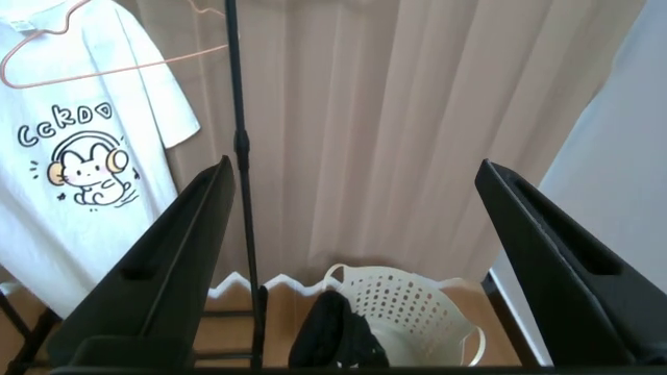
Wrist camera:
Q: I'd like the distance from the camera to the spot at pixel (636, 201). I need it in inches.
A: About 33.4 in.
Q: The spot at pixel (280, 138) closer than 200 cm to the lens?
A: Yes.
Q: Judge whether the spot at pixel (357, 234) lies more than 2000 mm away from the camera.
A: No.
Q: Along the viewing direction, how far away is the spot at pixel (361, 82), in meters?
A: About 0.891 m.
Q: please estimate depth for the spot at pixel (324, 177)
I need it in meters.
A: About 1.054 m.
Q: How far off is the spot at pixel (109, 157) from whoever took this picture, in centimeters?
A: About 75.4 cm.
